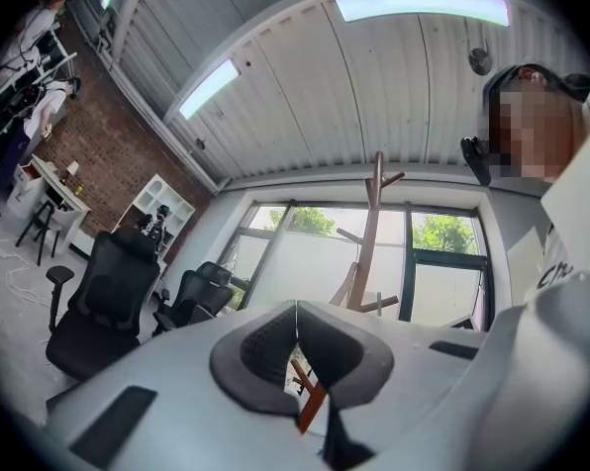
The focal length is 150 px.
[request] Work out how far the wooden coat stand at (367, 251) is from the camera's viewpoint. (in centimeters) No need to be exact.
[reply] 36 centimeters from the camera.
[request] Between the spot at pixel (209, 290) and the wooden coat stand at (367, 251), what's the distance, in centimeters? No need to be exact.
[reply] My estimate is 135 centimeters.
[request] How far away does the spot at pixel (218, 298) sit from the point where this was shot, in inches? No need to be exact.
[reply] Maybe 50 inches.
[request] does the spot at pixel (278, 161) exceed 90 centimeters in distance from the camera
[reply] Yes.
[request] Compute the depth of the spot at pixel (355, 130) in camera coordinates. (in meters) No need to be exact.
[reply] 1.40 meters from the camera.
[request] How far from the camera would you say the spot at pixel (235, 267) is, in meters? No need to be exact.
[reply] It's roughly 2.42 meters from the lens.
